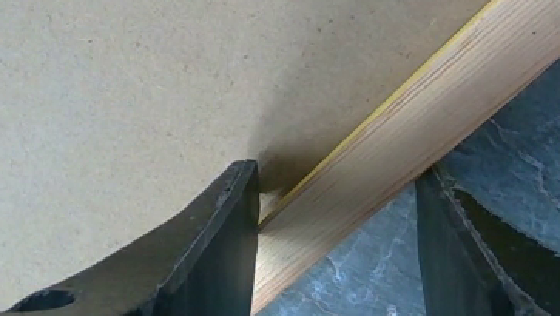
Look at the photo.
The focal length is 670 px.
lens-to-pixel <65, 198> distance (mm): 183
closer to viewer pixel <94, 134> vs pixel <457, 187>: pixel <457, 187>
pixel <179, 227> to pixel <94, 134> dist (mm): 74
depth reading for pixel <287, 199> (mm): 151
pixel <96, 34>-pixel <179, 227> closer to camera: pixel <179, 227>
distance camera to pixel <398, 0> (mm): 125
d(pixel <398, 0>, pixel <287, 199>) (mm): 51
